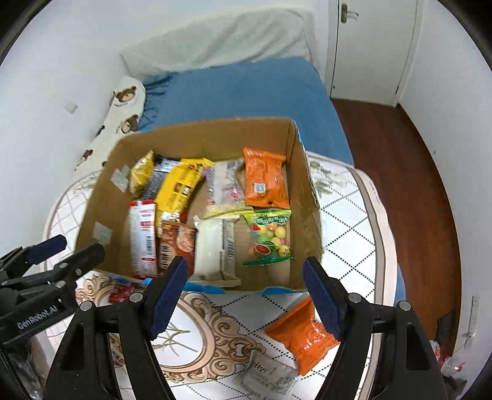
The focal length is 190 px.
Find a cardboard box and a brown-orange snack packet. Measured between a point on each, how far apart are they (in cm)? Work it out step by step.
Cardboard box: at (217, 141), depth ~ 31.2 cm
Brown-orange snack packet: at (263, 188), depth ~ 29.0 cm
Offset in the image plane ~ 11.3 cm
Depth offset = 31.2 - 29.0 = 2.2 cm
Straight-line distance = sqrt(offset in the image plane**2 + depth offset**2) = sqrt(11.3**2 + 2.2**2) = 11.5 cm
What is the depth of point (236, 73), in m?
1.052
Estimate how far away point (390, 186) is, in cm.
104.0
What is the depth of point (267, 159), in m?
0.309
